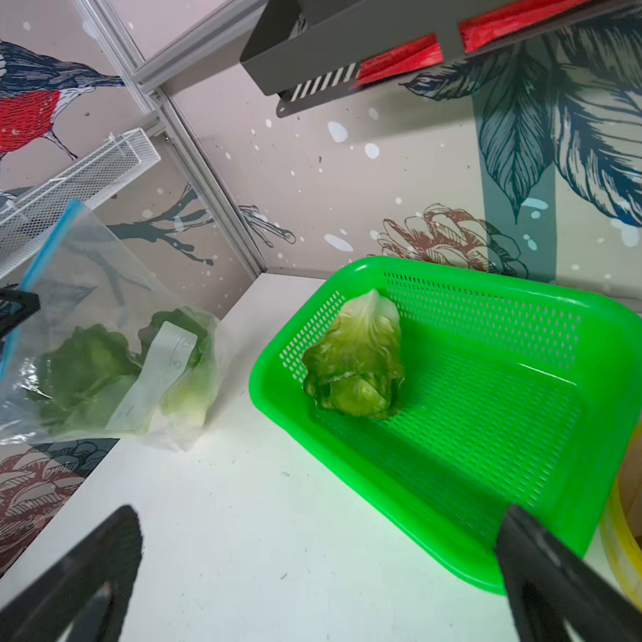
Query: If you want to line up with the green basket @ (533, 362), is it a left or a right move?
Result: Right.
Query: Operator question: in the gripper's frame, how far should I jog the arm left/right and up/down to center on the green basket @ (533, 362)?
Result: 24.6 centimetres to the right, 13.9 centimetres down.
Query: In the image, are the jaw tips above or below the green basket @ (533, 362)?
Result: Below.
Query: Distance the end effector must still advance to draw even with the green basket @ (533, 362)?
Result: 28.7 centimetres.
